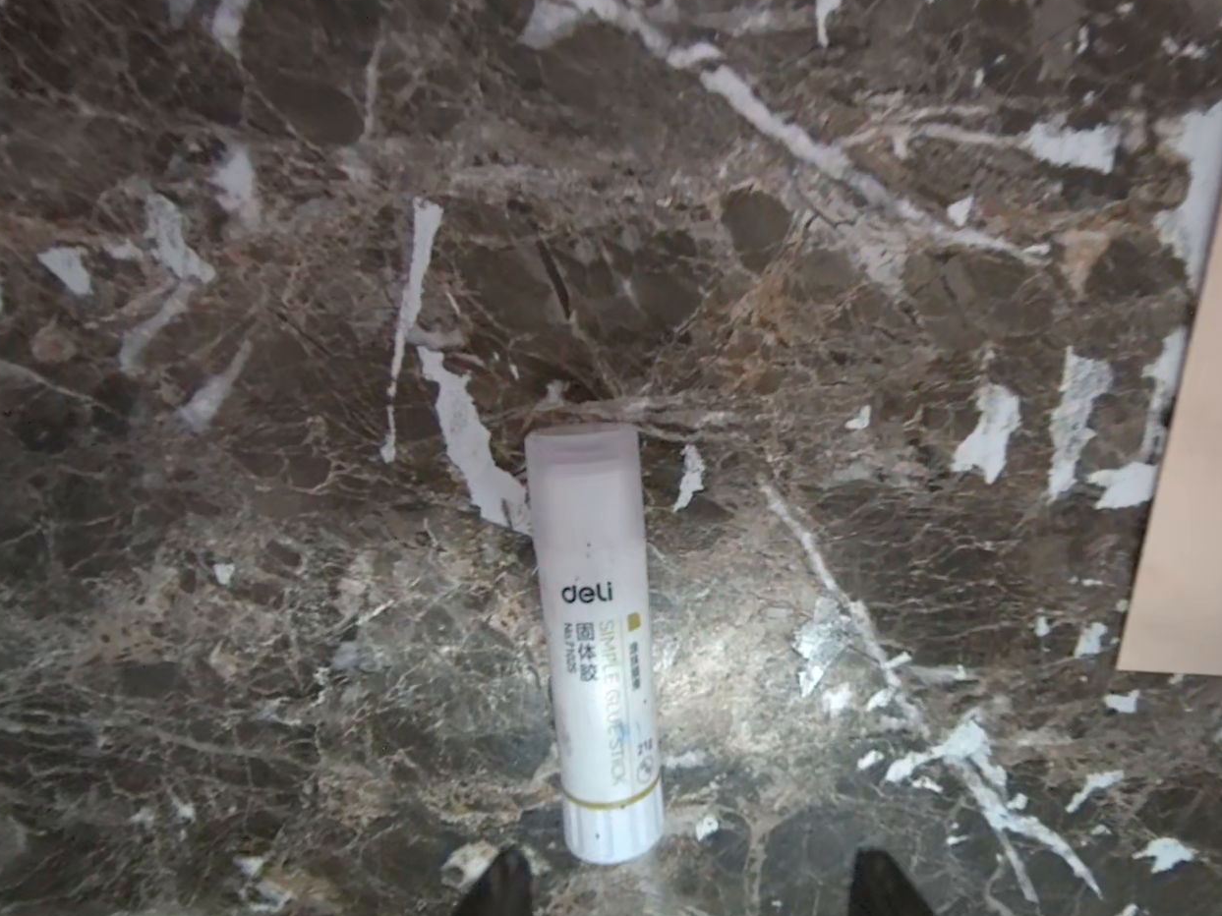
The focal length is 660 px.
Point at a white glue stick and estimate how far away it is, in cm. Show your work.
Location: (585, 460)
Edges: (580, 426), (615, 862)
Size in pixels = sqrt((615 - 580)^2 + (862 - 426)^2) = 437 px
Actual size ≈ 9.7 cm
Distance from the camera = focal length * actual size / size in pixels = 660 * 9.7 / 437 = 14.6 cm
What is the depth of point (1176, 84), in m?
0.161
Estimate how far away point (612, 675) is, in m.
0.149
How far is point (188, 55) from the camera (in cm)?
13.6
